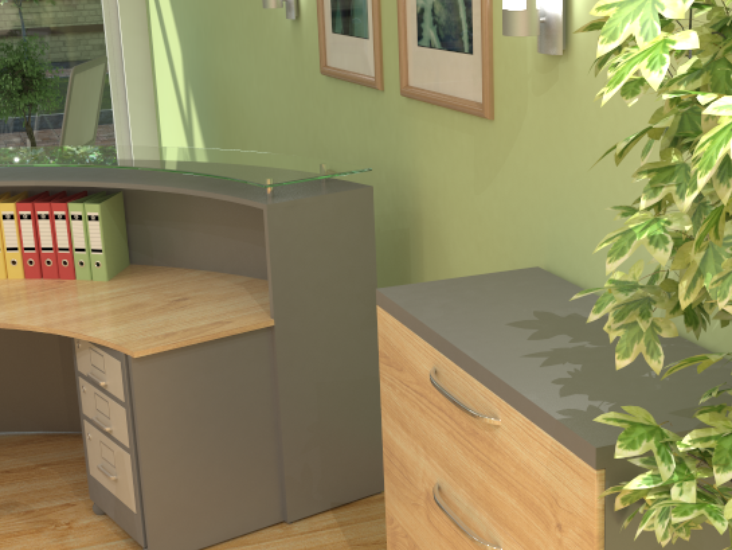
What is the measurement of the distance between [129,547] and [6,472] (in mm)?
858

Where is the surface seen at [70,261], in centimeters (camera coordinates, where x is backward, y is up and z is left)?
(-429, 5, 106)

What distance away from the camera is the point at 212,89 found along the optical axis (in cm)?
698

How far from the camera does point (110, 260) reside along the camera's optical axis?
14.1 feet

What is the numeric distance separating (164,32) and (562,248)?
5.76m

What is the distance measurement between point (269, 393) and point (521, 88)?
129 cm

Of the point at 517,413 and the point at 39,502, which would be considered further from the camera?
the point at 39,502

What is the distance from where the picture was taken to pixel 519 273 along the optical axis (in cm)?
313

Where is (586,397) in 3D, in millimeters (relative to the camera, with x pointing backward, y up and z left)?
(-2255, -232, -418)

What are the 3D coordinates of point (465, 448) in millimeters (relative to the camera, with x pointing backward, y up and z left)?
(-2597, -378, -217)

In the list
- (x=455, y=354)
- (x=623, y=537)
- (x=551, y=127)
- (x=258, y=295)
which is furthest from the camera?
(x=258, y=295)

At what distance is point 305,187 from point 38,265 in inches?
44.1

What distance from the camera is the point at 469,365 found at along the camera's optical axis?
8.26 feet

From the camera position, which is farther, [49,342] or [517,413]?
[49,342]

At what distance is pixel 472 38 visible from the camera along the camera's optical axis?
3.45 metres

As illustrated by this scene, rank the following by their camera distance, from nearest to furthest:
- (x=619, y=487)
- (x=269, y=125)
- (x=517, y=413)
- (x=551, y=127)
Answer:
(x=619, y=487)
(x=517, y=413)
(x=551, y=127)
(x=269, y=125)

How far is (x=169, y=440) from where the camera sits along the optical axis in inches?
143

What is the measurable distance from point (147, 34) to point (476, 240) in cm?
593

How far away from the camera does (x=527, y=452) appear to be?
2.29 meters

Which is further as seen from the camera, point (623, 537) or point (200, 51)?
point (200, 51)

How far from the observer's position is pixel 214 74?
22.6 feet

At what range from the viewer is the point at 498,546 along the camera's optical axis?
8.15 feet

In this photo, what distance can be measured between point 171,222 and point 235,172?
612 millimetres
